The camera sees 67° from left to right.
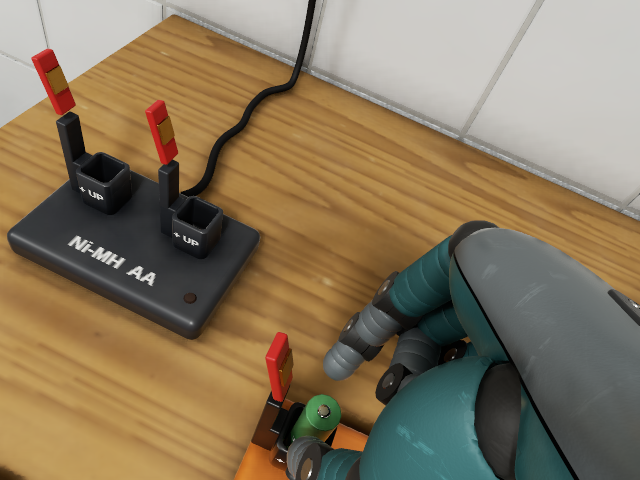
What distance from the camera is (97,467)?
22.1cm

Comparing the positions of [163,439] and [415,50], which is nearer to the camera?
[163,439]

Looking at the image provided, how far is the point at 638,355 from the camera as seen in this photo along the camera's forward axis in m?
0.081

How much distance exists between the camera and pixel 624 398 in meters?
0.074

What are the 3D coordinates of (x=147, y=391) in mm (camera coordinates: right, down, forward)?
(-88, 77, 246)

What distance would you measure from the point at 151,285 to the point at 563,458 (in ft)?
0.743

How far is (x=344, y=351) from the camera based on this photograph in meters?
0.191

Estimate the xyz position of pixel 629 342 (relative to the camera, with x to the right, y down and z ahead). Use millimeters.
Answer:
(53, 18, 84)

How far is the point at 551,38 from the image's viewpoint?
0.361 m

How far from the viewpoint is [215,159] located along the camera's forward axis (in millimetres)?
349

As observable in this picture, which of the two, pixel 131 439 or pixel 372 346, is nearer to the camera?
pixel 372 346

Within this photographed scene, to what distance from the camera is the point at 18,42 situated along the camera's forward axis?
57.6 centimetres

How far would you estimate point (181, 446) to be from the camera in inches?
9.21

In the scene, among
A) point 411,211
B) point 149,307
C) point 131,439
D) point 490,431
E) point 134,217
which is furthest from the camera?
point 411,211

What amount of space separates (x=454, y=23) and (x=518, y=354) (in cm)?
35.1

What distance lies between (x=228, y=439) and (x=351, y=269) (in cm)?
13.3

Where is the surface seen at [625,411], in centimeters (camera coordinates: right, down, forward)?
(4.5, 2.5, 7.2)

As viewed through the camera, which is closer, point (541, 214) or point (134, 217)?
point (134, 217)

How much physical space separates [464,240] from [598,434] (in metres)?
0.068

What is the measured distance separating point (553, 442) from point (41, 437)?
22.8 cm

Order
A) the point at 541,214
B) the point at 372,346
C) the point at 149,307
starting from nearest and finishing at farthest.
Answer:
the point at 372,346 → the point at 149,307 → the point at 541,214

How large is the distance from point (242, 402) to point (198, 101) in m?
0.249

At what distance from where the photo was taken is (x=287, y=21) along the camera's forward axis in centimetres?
43.0
